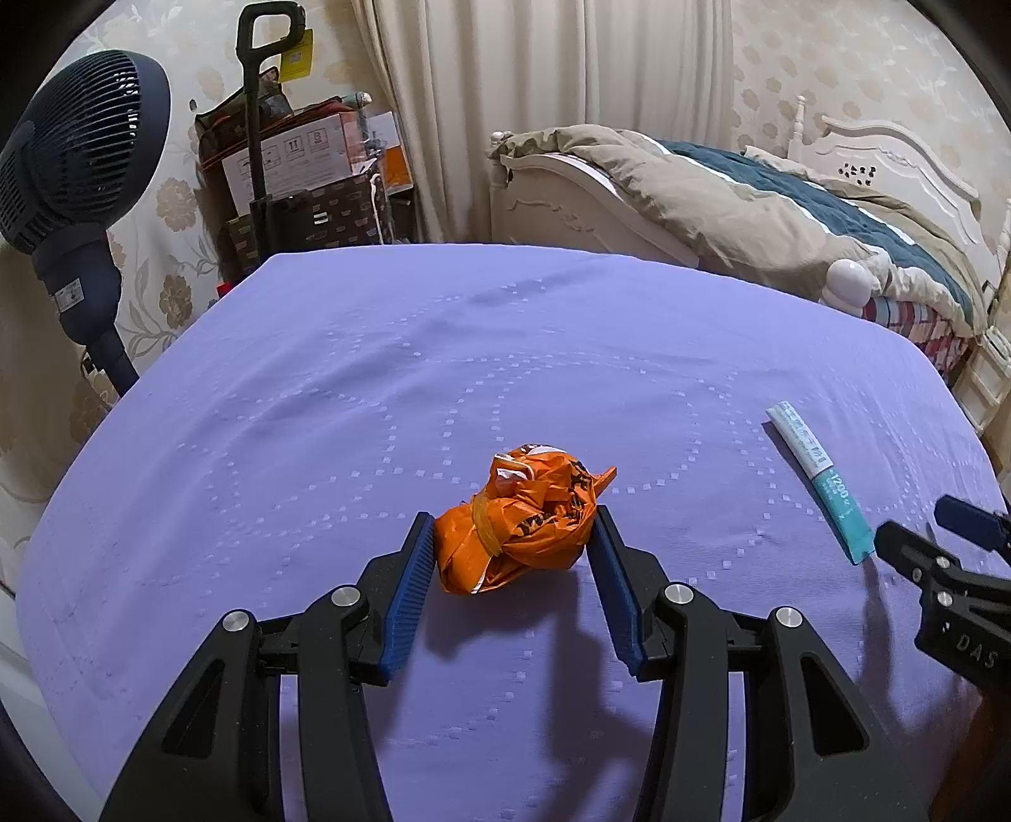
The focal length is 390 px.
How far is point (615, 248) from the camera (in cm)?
74.5
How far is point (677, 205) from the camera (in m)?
0.461
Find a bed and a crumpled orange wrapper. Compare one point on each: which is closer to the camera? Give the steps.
Bed: at (758, 201), depth ~ 43.9 cm
Crumpled orange wrapper: at (519, 530), depth ~ 10.1 cm
Compare the depths: 10.1 < 43.9
Answer: crumpled orange wrapper
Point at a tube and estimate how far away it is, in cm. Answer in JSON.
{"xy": [814, 470], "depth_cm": 14.4}
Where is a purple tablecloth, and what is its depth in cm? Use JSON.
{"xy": [442, 348], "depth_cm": 22.3}
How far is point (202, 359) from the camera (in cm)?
23.7
